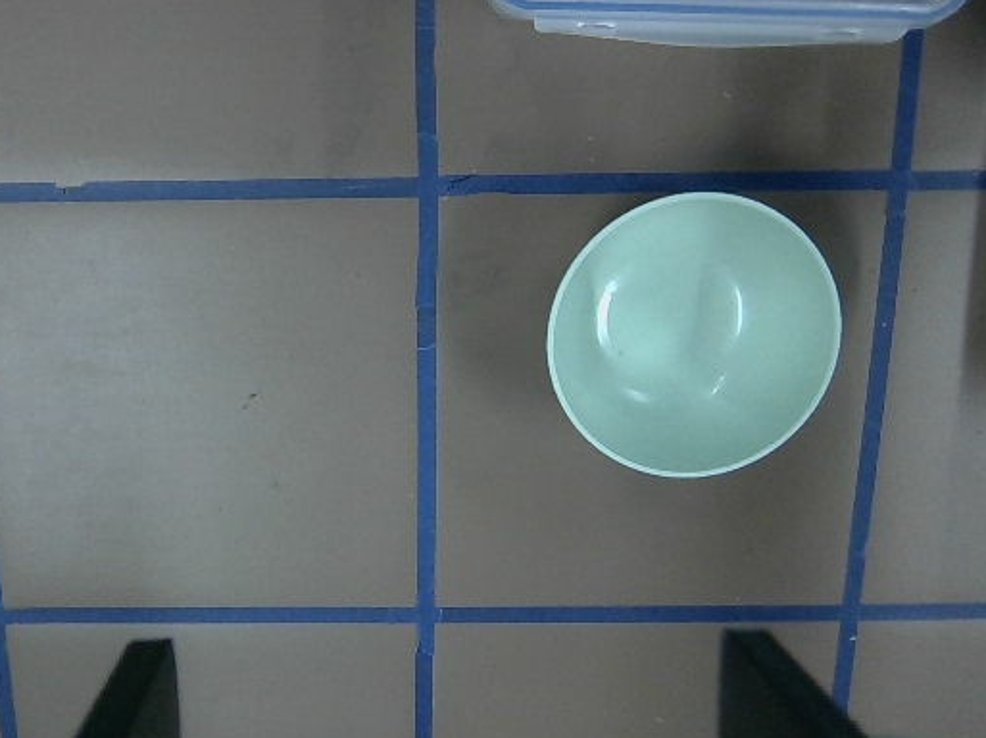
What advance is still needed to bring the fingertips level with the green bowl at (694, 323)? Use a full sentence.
Ignoring sideways offset, the green bowl at (694, 323) is ahead of the fingertips along the tool axis by 0.30 metres.
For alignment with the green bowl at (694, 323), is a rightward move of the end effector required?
yep
